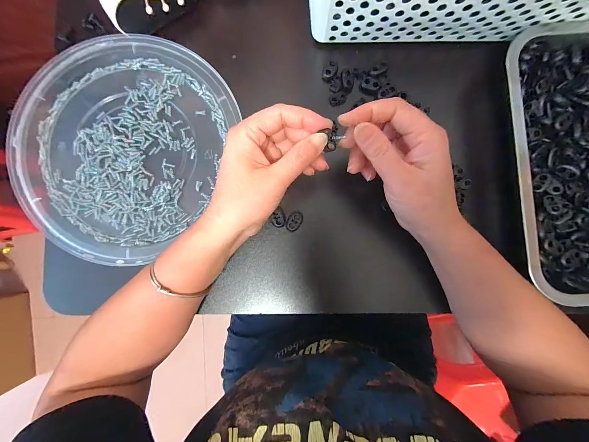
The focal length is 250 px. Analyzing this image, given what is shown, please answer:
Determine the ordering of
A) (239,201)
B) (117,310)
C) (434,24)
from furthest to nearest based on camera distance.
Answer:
(434,24), (117,310), (239,201)

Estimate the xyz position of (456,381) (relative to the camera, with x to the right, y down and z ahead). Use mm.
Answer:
(387, 385, 600)

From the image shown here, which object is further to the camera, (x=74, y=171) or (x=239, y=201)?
(x=74, y=171)

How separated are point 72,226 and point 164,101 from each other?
0.17 meters

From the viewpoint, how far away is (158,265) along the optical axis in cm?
21.5

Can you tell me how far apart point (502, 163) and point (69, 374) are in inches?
18.48

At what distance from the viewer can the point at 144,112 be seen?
27.6cm

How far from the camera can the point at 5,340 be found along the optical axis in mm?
1006

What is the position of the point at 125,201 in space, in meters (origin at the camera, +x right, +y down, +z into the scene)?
(-0.181, -0.021, 0.270)

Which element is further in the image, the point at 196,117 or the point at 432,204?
the point at 196,117

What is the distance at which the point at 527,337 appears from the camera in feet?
0.73

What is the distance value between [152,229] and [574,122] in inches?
17.83

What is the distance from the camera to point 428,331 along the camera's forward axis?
1.514 feet

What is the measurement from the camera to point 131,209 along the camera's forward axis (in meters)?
0.27

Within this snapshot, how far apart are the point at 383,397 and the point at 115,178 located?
0.34 metres

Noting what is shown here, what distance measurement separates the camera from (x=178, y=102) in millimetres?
279

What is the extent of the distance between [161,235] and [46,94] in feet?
0.65

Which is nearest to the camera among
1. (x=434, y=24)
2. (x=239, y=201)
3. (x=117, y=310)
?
(x=239, y=201)

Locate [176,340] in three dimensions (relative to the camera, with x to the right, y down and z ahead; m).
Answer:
(-0.121, 0.123, 0.257)

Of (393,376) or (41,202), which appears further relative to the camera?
(41,202)

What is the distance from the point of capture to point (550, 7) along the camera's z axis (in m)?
0.23

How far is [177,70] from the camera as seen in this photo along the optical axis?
280mm

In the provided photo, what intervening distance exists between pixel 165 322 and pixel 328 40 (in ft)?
1.10
